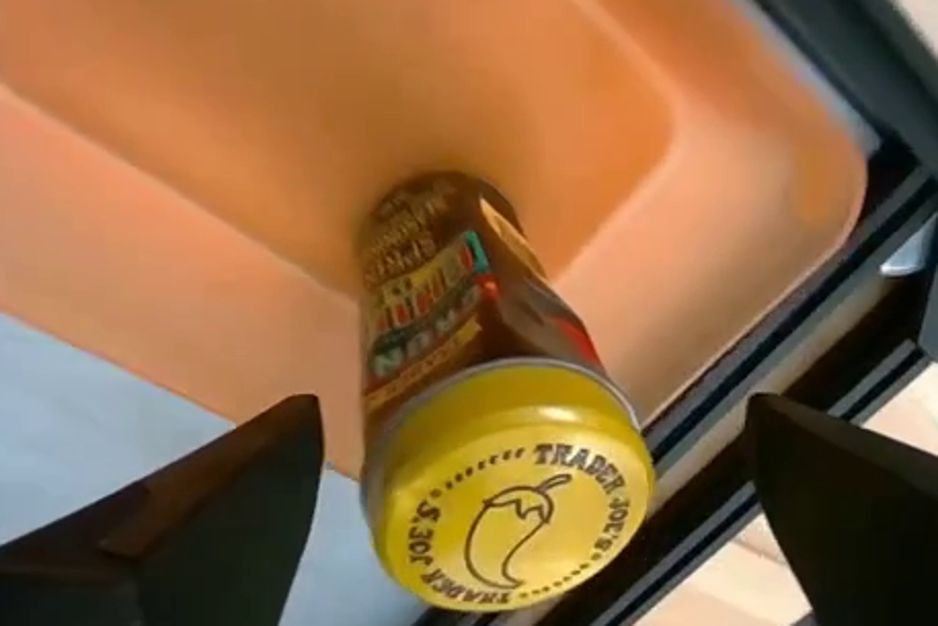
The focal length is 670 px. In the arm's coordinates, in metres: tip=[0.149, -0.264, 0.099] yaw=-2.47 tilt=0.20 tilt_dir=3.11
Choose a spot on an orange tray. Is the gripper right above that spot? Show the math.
Orange tray: pixel (122, 111)
Where the gripper would land: (544, 423)
Error right in the image ≈ -0.088 m
Error up in the image ≈ 0.033 m
Image right, in the arm's axes = (cos(yaw), sin(yaw)) = (cos(-2.47), sin(-2.47)) = (-0.783, -0.622)
Image up, in the arm's axes = (-sin(yaw), cos(yaw)) = (0.622, -0.783)
Move = error right × image right + error up × image up = -0.088 × (-0.783, -0.622) + 0.033 × (0.622, -0.783) = (0.089, 0.029) m
Goal = tip + move = (0.149, -0.264) + (0.089, 0.029) = (0.238, -0.235) m
Distance to move = √(0.089² + 0.029²) = 0.094 m
Lined up (within 0.02 m)? 0.094 ≥ 0.02, so no
